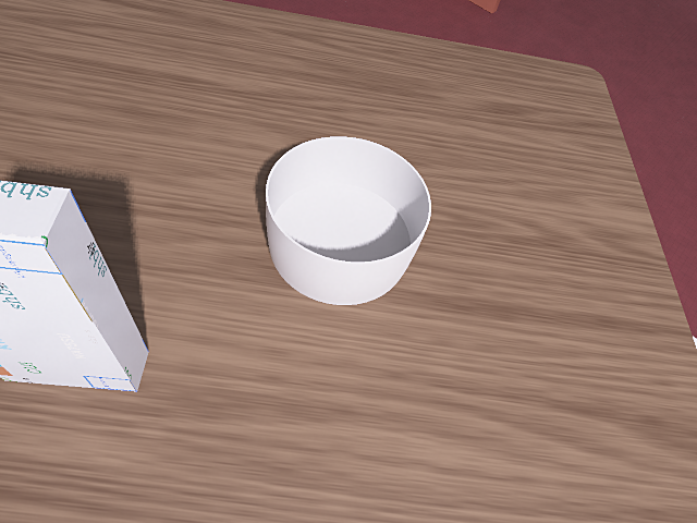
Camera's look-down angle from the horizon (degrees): 55°
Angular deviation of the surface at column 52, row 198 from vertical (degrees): 89°
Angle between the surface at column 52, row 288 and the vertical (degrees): 0°
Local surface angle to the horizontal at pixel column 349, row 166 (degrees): 88°
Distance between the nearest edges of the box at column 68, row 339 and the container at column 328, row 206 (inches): 3 inches
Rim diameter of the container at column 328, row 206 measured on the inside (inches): 3 inches
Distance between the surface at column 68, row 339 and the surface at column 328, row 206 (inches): 6 inches
